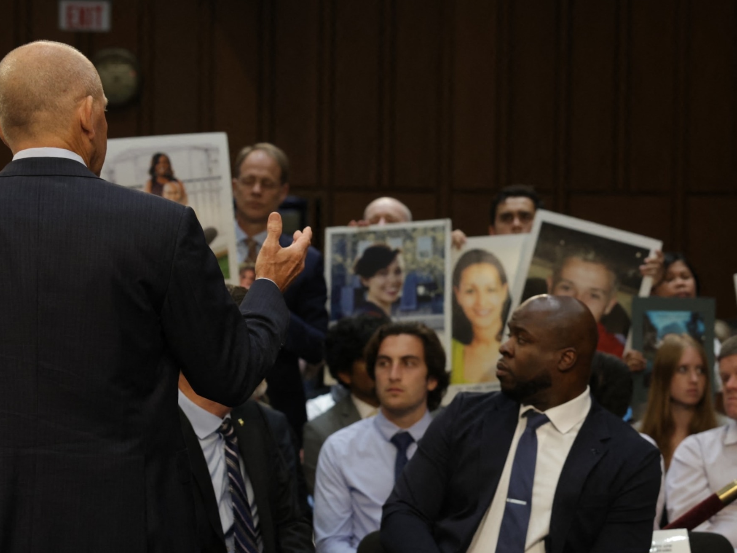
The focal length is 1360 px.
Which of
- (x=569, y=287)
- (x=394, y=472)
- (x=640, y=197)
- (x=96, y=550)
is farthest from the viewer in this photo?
(x=640, y=197)

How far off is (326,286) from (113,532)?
11.9 ft

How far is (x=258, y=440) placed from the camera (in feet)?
12.9

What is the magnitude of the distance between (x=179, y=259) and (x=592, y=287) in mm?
3499

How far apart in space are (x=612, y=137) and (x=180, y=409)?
6.87 meters

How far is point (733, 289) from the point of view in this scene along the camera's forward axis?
9.07 m

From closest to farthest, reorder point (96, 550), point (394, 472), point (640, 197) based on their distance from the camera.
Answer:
point (96, 550) → point (394, 472) → point (640, 197)

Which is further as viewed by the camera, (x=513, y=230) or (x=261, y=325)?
(x=513, y=230)

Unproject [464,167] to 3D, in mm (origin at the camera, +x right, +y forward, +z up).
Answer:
(636, 9081, 719)

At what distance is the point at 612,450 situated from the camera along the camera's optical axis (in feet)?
12.6

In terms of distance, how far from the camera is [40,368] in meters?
2.33

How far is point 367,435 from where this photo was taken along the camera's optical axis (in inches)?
183

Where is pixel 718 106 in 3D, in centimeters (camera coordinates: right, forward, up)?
(234, 914, 114)

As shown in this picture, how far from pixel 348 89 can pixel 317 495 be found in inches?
193

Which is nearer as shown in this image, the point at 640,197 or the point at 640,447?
the point at 640,447

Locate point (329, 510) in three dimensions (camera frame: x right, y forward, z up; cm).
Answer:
(-13, 455, -78)

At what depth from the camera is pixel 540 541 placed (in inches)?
149

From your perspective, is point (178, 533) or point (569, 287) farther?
point (569, 287)

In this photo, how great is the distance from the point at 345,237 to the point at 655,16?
4.27 m

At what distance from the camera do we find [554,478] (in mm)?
3842

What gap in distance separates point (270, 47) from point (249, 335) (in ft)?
22.3

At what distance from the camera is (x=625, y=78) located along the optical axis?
30.0 ft

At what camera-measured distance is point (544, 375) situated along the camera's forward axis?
3.92 meters
